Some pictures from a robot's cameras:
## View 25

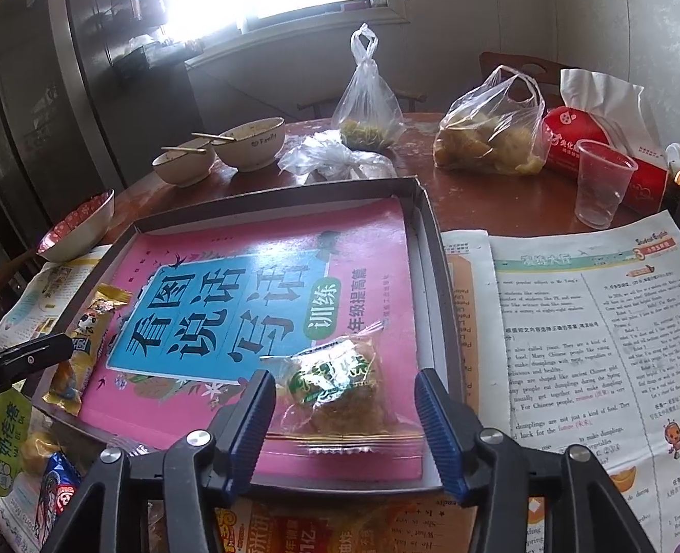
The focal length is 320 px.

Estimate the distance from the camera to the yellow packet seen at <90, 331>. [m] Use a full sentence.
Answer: In this image, the depth of the yellow packet seen at <90, 331> is roughly 0.184 m.
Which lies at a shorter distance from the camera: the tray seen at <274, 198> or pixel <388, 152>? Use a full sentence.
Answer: Of the tray seen at <274, 198> and pixel <388, 152>, the one in front from the camera's view is the tray seen at <274, 198>.
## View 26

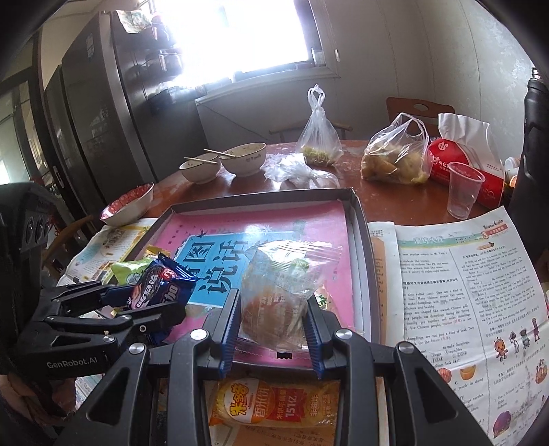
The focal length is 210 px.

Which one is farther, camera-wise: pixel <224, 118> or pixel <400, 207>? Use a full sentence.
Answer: Comparing pixel <224, 118> with pixel <400, 207>, the object at greater depth is pixel <224, 118>.
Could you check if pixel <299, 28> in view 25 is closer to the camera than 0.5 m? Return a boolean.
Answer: false
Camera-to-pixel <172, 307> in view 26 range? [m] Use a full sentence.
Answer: Pixel <172, 307> in view 26 appears at a camera distance of 0.138 m.
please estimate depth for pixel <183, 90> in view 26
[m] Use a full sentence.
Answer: Pixel <183, 90> in view 26 has a depth from the camera of 0.808 m.
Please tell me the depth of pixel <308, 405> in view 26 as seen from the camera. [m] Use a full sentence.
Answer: From where the picture was taken, pixel <308, 405> in view 26 is about 0.104 m away.
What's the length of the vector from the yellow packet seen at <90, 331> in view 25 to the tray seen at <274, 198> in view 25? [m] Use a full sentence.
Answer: The straight-line distance between the yellow packet seen at <90, 331> in view 25 and the tray seen at <274, 198> in view 25 is 0.196 m.
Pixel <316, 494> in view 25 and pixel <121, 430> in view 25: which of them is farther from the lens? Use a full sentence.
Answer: Measured from the camera, the farther of pixel <316, 494> in view 25 and pixel <121, 430> in view 25 is pixel <121, 430> in view 25.
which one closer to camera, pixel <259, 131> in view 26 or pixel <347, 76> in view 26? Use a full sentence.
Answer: Comparing pixel <259, 131> in view 26 with pixel <347, 76> in view 26, the nearer to the camera is pixel <347, 76> in view 26.
